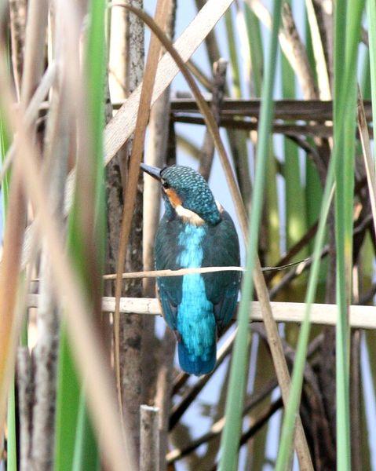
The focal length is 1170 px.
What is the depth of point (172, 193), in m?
0.865
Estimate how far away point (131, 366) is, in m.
0.745
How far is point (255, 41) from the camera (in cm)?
93.2
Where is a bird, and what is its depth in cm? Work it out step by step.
Location: (189, 250)
Opposite edges: (184, 166), (205, 374)
Apparent span = √((205 - 184)² + (374 - 166)²) = 209 px
True span ≈ 14.5 cm
Depth = focal length × true span / apparent span = 1170 × 14.5 / 209 = 81.2 cm
